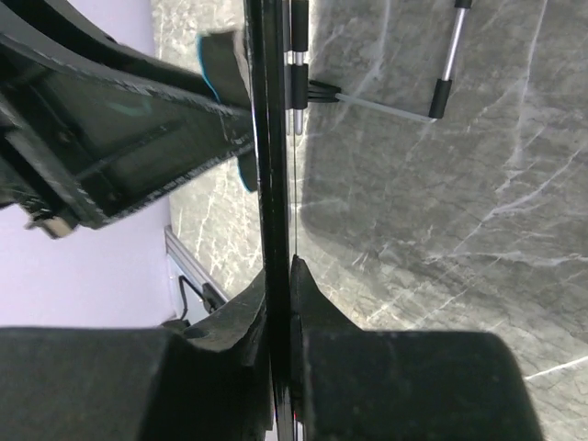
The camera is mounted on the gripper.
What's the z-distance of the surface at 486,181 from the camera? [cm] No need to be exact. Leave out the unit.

25

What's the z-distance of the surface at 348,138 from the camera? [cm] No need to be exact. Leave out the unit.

34

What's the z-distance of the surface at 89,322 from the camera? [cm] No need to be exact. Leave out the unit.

82

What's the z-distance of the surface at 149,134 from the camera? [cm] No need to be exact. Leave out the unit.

15

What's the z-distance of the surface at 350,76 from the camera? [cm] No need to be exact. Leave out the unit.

32

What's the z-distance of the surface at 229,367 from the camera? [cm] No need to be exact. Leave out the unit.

5

